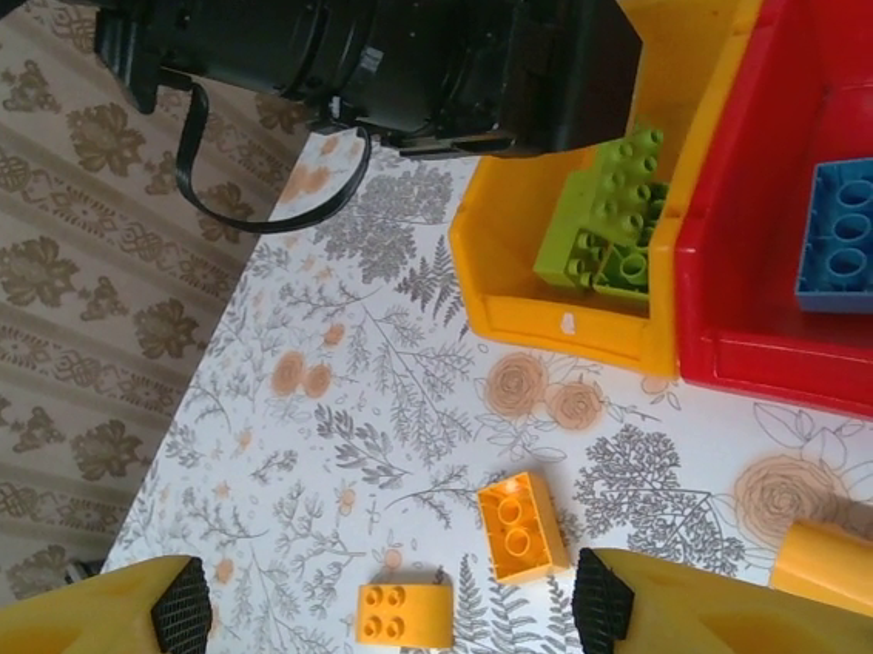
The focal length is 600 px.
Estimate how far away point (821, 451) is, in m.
0.25
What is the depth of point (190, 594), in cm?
8.7
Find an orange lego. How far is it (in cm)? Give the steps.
Position in the image: (528, 551)
Endpoints: (505, 479), (535, 578)
Apparent size = √((535 - 505)² + (578 - 479)²) = 103 px
Actual size ≈ 5.0 cm
Depth = focal length × actual size / apparent size = 600 × 5.0 / 103 = 29.1 cm
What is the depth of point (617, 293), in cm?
30.9
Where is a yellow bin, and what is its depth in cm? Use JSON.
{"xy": [696, 26], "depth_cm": 29.0}
